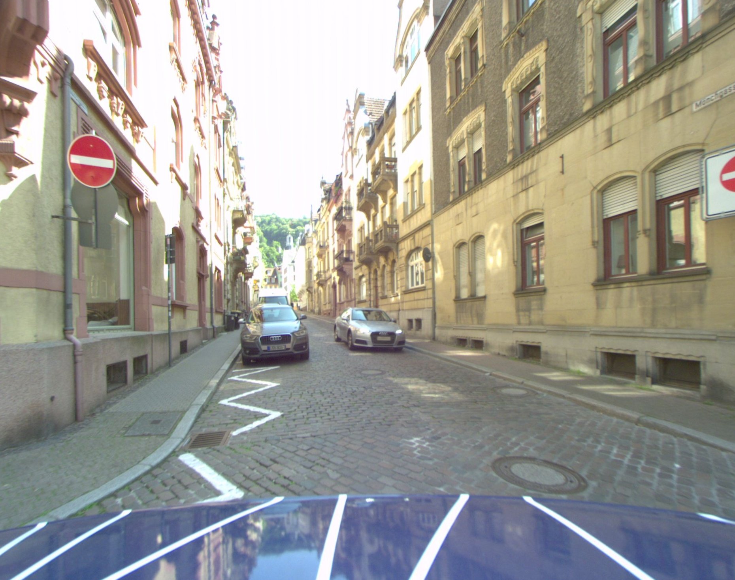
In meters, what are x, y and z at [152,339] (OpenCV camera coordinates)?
(-4.77, 1.11, 7.61)

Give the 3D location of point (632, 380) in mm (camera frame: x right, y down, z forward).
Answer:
(4854, 1681, 6869)

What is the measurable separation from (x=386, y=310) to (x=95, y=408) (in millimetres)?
16542

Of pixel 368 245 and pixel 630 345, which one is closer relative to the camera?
pixel 630 345

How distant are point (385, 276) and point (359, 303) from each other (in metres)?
5.81

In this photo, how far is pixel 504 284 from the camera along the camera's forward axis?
10.2 m

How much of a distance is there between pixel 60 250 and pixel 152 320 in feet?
12.6

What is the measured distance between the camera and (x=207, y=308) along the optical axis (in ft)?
48.2

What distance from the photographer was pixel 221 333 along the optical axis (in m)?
17.8

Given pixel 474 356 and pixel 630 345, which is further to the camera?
pixel 474 356

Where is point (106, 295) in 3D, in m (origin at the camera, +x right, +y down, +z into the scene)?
(-6.38, 0.13, 8.37)

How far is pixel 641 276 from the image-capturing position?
653 centimetres

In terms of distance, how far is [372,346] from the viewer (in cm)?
1134

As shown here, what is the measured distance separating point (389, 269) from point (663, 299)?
47.4 ft

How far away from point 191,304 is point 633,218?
39.7 feet

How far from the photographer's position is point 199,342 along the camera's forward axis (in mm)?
12361

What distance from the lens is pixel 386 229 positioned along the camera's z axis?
18.4 m

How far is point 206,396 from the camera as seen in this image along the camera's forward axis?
6370mm

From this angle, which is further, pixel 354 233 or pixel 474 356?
pixel 354 233

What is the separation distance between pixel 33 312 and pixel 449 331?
11.5 meters

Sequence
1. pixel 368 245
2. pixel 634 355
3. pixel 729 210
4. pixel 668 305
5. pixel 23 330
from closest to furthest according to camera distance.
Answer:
pixel 23 330 < pixel 729 210 < pixel 668 305 < pixel 634 355 < pixel 368 245

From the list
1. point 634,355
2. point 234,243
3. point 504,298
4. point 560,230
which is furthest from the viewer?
point 234,243

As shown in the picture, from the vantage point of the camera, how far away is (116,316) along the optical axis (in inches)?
327
